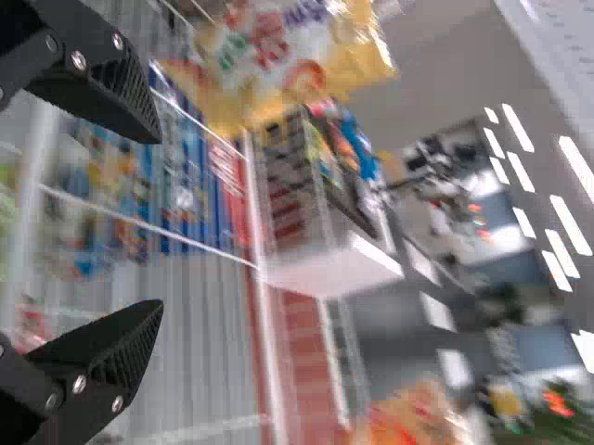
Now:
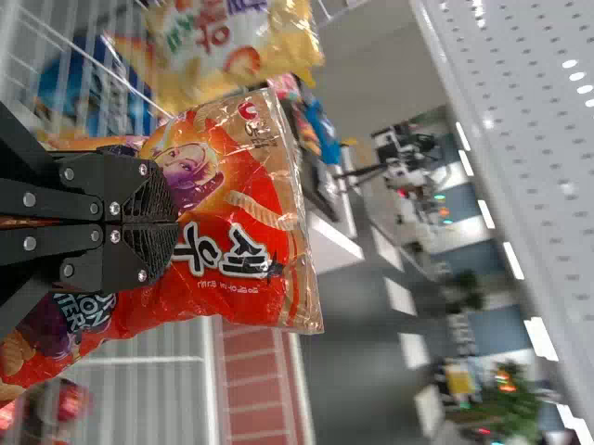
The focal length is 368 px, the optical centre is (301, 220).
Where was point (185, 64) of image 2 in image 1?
[238, 82]
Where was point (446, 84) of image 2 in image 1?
[552, 90]
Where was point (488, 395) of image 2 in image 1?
[539, 417]
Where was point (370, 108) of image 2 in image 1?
[404, 119]
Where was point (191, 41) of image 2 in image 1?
[245, 59]
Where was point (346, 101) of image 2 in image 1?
[379, 114]
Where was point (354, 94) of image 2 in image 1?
[387, 106]
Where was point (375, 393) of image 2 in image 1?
hidden
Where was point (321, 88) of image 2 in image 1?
[353, 102]
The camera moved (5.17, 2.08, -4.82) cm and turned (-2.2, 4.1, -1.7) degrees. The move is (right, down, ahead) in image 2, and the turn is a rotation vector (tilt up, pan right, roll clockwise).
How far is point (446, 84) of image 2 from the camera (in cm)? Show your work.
In image 1: (552, 90)
Lens distortion: small
With the camera's turn undone = (552, 90) rotated by (2.2, -4.1, 1.7) degrees = (522, 87)
Parallax in x = 522 − 446 = 76 px
Pixels from centre = 522 − 301 = 221 px
Depth = (focal length × move right − pixels from centre × move ahead) ÷ parallax = (368 × 5.17 − 221 × (-4.82)) ÷ 76 = (1902.56 − (-1065.22)) ÷ 76 = 2967.78 ÷ 76 = 39.0 cm
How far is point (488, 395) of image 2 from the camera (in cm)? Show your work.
In image 1: (539, 417)
Lens distortion: small
With the camera's turn undone = (539, 417) rotated by (2.2, -4.1, 1.7) degrees = (494, 398)
Parallax in x = 494 − 488 = 6 px, too small to triangulate
Depth ≈ 583.5 cm
